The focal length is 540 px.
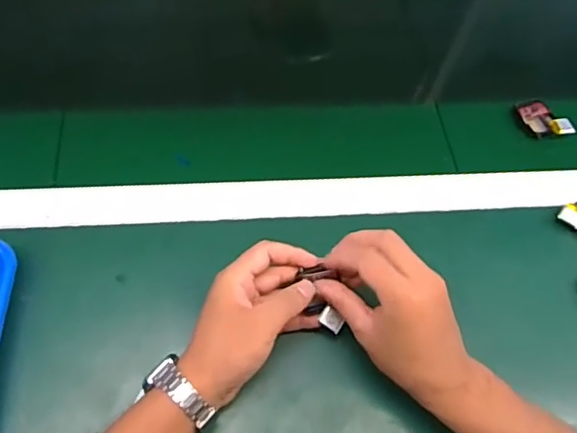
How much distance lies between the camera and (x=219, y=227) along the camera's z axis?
51.6 centimetres

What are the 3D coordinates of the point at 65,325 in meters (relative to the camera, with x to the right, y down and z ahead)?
(-0.188, 0.091, 0.451)

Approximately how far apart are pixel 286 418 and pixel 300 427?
0.51 inches

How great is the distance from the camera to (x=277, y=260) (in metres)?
0.432

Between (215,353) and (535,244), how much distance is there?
322mm

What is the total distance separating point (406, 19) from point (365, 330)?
0.857 m

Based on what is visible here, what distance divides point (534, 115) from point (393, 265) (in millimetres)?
309

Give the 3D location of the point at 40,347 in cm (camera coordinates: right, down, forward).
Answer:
(-20.2, 10.6, 43.5)

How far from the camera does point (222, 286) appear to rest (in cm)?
41.2

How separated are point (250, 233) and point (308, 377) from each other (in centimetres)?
14.3

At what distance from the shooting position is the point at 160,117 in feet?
1.818

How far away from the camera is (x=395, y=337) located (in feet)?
1.278

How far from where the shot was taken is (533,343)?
1.649 feet

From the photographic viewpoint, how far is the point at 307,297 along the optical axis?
0.425 meters

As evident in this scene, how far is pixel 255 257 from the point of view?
0.424m

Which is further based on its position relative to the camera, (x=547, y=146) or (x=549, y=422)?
(x=547, y=146)

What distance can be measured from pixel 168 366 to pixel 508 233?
0.335 meters

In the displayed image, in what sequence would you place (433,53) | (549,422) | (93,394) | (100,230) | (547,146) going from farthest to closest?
(433,53), (547,146), (100,230), (93,394), (549,422)

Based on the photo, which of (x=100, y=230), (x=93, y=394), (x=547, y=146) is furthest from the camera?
(x=547, y=146)

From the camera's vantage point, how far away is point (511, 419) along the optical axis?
396 millimetres

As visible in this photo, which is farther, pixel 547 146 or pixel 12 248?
pixel 547 146

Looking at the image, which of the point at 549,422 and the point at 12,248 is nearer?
the point at 549,422

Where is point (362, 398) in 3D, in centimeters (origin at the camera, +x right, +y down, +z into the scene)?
(5.8, 14.5, 44.8)
